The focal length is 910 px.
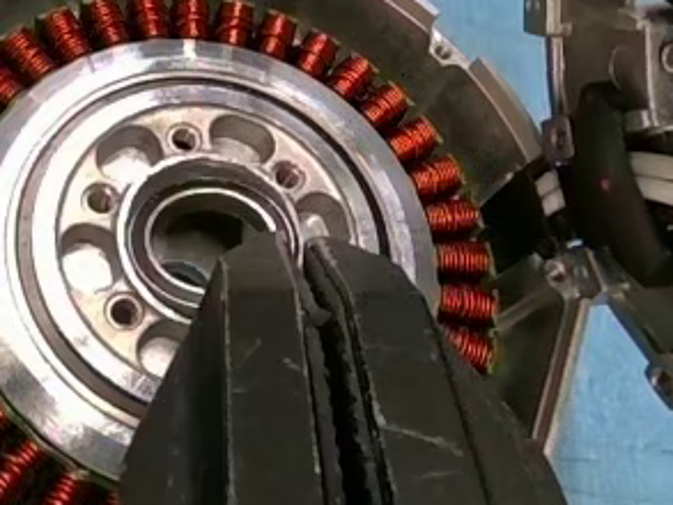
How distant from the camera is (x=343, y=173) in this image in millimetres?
116

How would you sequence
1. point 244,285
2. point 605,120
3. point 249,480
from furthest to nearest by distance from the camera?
1. point 605,120
2. point 244,285
3. point 249,480

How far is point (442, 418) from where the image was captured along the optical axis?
6.9cm

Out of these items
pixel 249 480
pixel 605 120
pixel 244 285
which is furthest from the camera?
pixel 605 120

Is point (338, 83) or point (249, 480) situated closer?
point (249, 480)

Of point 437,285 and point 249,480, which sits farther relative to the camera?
point 437,285

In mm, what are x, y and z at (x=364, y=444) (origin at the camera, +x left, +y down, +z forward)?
(-2, 13, 66)

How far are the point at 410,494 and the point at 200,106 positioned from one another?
64 mm

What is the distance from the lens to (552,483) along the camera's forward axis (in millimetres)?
68

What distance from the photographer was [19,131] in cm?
10.5

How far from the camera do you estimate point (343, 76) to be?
125 millimetres

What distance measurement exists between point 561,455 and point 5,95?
3.79 inches

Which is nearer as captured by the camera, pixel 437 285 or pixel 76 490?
pixel 76 490

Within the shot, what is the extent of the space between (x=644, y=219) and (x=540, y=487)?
0.155 feet

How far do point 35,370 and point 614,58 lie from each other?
7.4 centimetres

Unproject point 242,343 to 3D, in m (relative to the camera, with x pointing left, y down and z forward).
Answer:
(0.008, 0.007, 0.074)

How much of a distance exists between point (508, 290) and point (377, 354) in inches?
2.24

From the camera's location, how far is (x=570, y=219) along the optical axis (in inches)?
4.61

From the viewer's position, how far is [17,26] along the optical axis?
0.118 m

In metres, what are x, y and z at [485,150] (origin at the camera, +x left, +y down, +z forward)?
(-0.020, -0.014, 0.129)

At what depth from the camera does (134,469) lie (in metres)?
0.067

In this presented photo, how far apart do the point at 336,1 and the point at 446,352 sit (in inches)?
2.66

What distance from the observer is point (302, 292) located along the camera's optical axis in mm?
88
